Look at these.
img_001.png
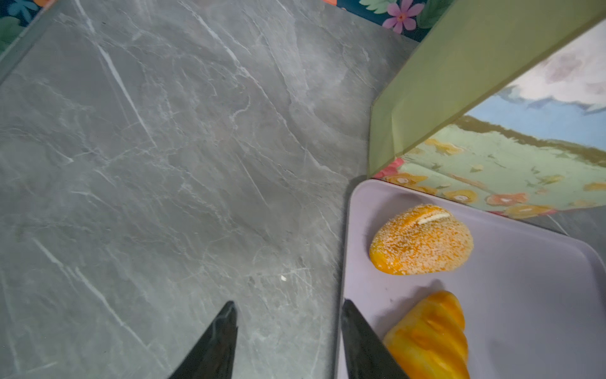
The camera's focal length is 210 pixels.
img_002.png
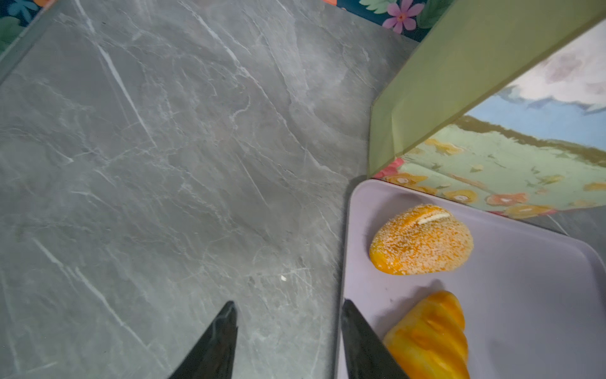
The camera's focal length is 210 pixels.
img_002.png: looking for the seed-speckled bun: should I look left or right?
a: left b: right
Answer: b: right
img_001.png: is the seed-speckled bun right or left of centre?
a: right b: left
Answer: a: right
